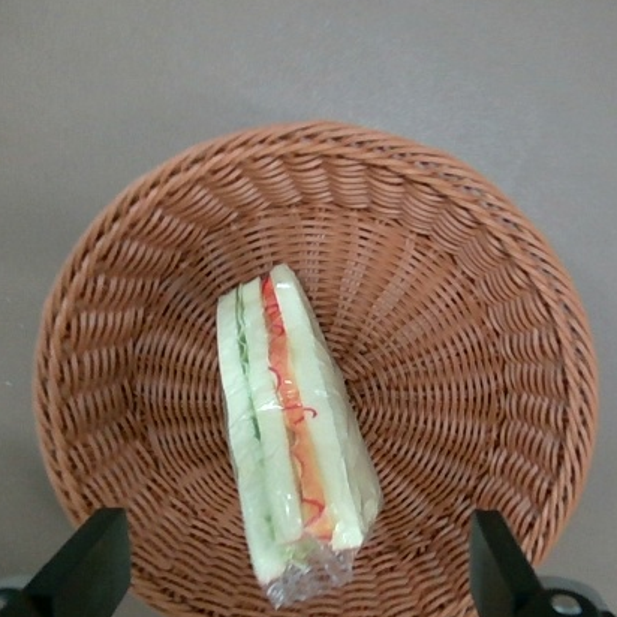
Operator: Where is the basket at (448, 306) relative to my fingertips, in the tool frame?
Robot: right 7.0 cm, up 3.9 cm and forward 17.4 cm
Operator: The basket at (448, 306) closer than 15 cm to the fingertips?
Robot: no
